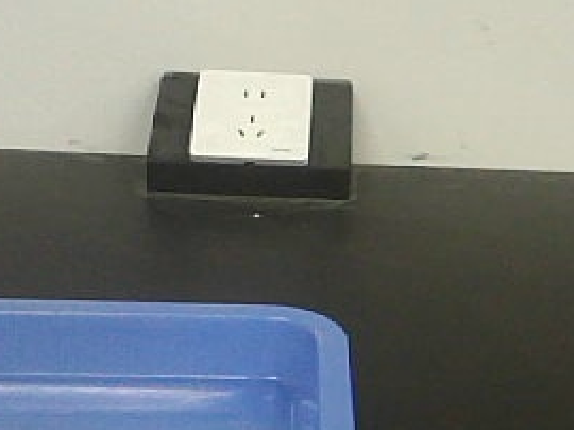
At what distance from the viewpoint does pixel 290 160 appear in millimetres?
761

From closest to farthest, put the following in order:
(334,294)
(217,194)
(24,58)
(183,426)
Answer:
(183,426) < (334,294) < (217,194) < (24,58)

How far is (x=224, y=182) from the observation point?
2.499 ft

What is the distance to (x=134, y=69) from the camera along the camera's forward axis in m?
0.83

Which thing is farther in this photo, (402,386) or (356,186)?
(356,186)

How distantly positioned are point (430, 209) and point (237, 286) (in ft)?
0.62

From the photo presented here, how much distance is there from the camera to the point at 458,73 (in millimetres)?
822

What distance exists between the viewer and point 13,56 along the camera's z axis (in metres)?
0.84

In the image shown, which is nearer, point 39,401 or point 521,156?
point 39,401

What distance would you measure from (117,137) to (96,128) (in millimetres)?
17

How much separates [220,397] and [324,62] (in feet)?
1.27

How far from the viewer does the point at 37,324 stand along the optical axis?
0.51 meters

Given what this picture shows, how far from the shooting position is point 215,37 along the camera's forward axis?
0.82 meters

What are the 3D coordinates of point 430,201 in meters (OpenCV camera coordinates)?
(0.105, -0.010, 0.763)

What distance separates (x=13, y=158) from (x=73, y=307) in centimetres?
35.3

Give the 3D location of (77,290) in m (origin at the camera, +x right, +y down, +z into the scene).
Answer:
(-0.119, 0.044, 0.615)

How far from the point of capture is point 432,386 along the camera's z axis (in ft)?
1.69

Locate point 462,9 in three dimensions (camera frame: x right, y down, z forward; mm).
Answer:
(135, -157, 805)

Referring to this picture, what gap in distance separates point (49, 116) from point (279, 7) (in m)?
0.20

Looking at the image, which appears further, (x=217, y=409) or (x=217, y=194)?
(x=217, y=194)

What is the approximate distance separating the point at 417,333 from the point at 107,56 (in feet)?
1.26

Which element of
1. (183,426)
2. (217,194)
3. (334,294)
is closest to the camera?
(183,426)

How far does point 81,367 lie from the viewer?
0.51 meters
